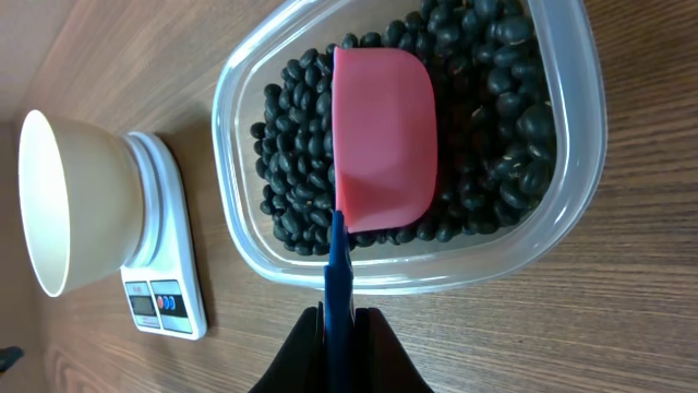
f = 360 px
The beans at (492,109) sits 11.8 cm from the camera.
The camera sees point (662,132) at a depth of 13.0 cm.
Of point (128,69) and point (295,365), the more distant from the viewpoint is point (128,69).
